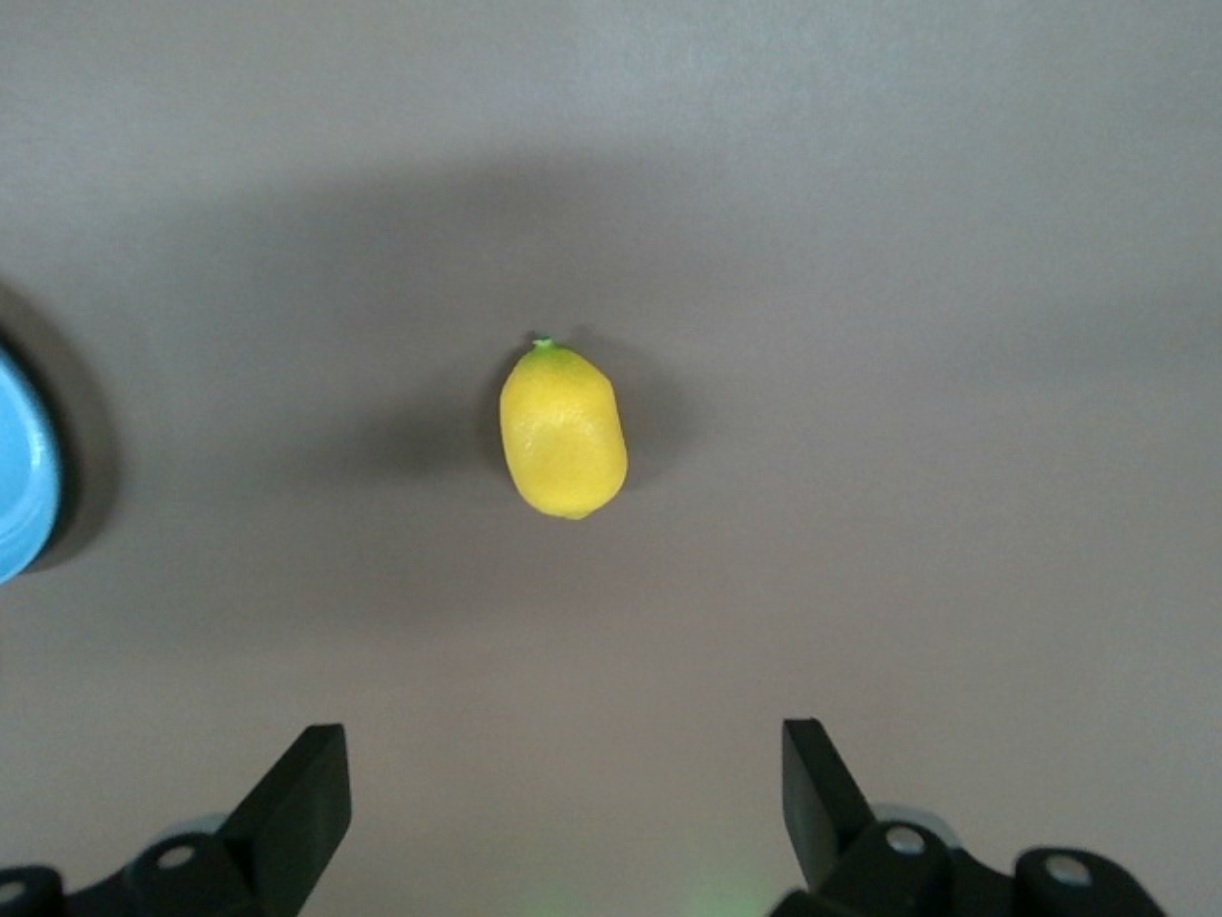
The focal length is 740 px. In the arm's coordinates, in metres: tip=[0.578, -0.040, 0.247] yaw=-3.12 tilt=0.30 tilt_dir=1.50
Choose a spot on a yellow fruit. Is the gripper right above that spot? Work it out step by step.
Yellow fruit: at (566, 453)
Spot straight below the gripper: (598, 415)
Gap right in the image ≈ -0.015 m
Gap up in the image ≈ -0.016 m
Image right, in the arm's axes = (cos(yaw), sin(yaw)) = (cos(-3.12), sin(-3.12)) = (-1.000, -0.022)
Image up, in the arm's axes = (-sin(yaw), cos(yaw)) = (0.022, -1.000)
Move = gap right · image right + gap up · image up = -0.015 · (-1.000, -0.022) + (-0.016) · (0.022, -1.000) = (0.015, 0.016) m
Goal = tip + move = (0.578, -0.040) + (0.015, 0.016) = (0.593, -0.024) m
Length of the move = √(0.015² + 0.016²) = 0.022 m
Lined up (within 0.02 m)? 0.022 ≥ 0.02, so no
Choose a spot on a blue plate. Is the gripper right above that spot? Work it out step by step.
Blue plate: at (31, 467)
Spot straight below the gripper: (598, 415)
Gap right in the image ≈ -0.313 m
Gap up in the image ≈ -0.039 m
Image right, in the arm's axes = (cos(yaw), sin(yaw)) = (cos(-3.12), sin(-3.12)) = (-1.000, -0.022)
Image up, in the arm's axes = (-sin(yaw), cos(yaw)) = (0.022, -1.000)
Move = gap right · image right + gap up · image up = -0.313 · (-1.000, -0.022) + (-0.039) · (0.022, -1.000) = (0.312, 0.046) m
Goal = tip + move = (0.578, -0.040) + (0.312, 0.046) = (0.890, 0.006) m
Length of the move = √(0.312² + 0.046²) = 0.315 m
Lined up (within 0.02 m)? 0.315 ≥ 0.02, so no
